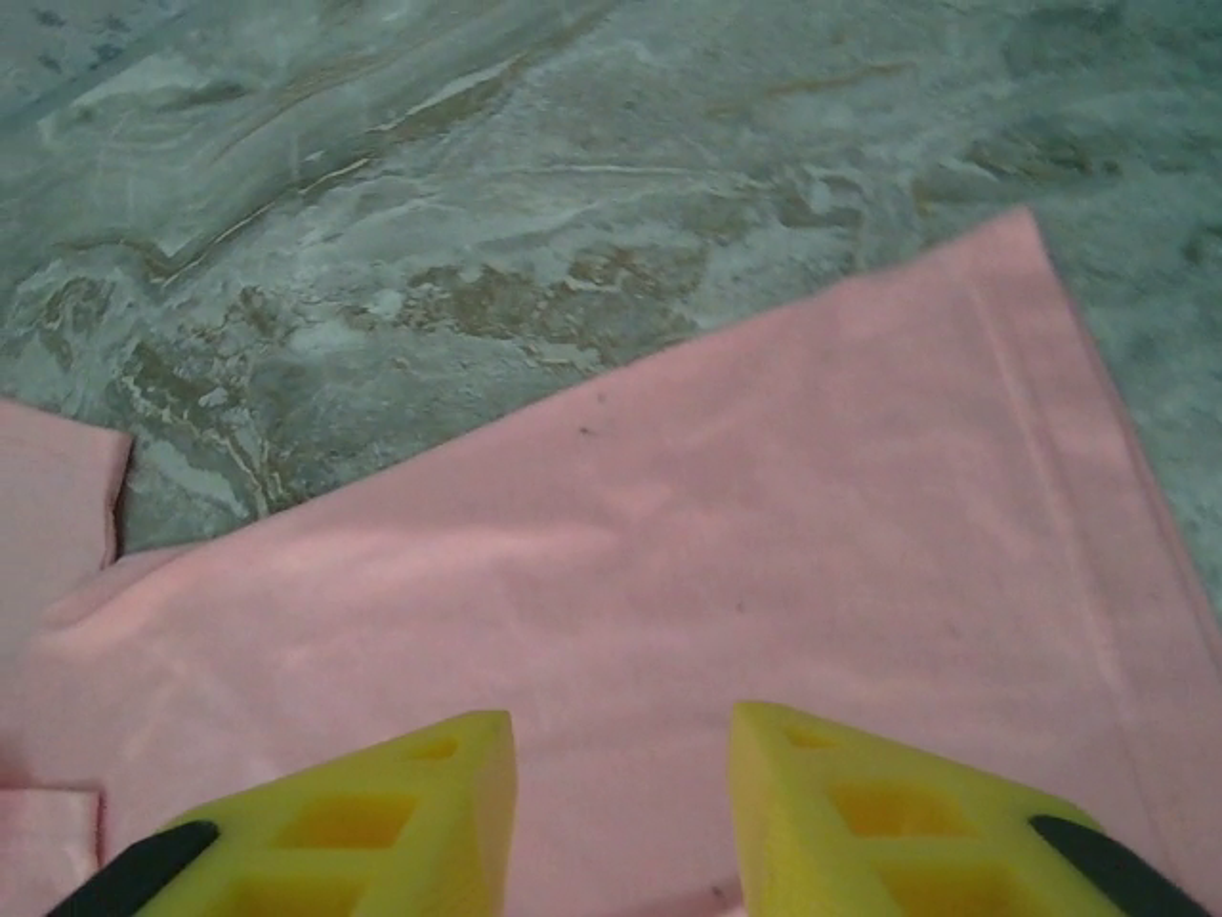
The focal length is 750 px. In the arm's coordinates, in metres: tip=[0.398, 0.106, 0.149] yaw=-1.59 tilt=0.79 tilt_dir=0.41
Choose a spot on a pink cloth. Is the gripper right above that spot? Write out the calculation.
Pink cloth: pixel (871, 507)
Where the gripper would land: (799, 691)
Gap right in the picture: about 0.024 m
Gap up in the picture: about 0.050 m
Picture right, in the arm's axes = (cos(yaw), sin(yaw)) = (cos(-1.59), sin(-1.59)) = (-0.019, -1.000)
Picture up, in the arm's axes = (-sin(yaw), cos(yaw)) = (1.000, -0.019)
Move = gap right * picture right + gap up * picture up = 0.024 * (-0.019, -1.000) + 0.050 * (1.000, -0.019) = (0.050, -0.025) m
Target = tip + move = (0.398, 0.106) + (0.050, -0.025) = (0.448, 0.081) m
Distance to move = sqrt(0.050^2 + (-0.025)^2) = 0.056 m
Lined up (within 0.02 m)? 0.056 >= 0.02, so no
